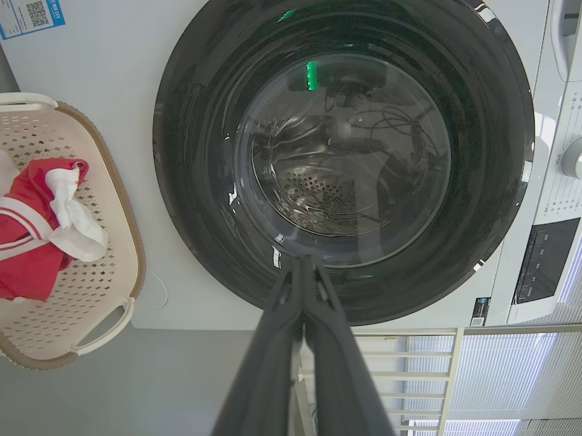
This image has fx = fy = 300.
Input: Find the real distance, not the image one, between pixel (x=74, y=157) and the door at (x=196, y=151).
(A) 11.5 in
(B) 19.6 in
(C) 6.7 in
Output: C
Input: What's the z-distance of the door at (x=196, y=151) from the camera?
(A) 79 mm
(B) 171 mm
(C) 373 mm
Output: C
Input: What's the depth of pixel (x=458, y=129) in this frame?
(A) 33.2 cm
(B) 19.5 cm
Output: A
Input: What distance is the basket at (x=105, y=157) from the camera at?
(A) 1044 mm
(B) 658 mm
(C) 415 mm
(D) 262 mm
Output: C
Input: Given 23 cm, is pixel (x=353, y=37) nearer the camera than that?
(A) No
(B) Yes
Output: A
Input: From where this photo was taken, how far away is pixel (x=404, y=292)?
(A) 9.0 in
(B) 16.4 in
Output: B
